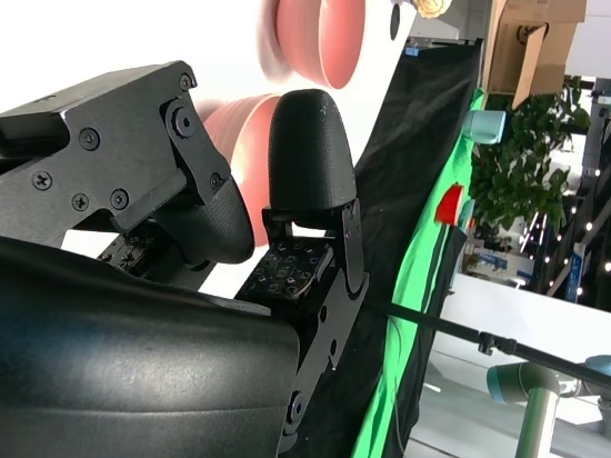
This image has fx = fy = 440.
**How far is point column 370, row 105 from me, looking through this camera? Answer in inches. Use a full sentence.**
The distance between the lens and point column 370, row 105 is 27 inches.

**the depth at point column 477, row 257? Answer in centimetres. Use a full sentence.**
The depth of point column 477, row 257 is 445 centimetres.

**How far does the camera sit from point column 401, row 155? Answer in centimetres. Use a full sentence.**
From where the picture was taken, point column 401, row 155 is about 98 centimetres away.

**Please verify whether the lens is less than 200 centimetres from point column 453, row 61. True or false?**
true

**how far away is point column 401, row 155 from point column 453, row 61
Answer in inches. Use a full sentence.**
The 3D distance between point column 453, row 61 and point column 401, row 155 comes to 11 inches.

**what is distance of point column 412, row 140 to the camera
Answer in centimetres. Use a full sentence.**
Point column 412, row 140 appears at a camera distance of 99 centimetres.

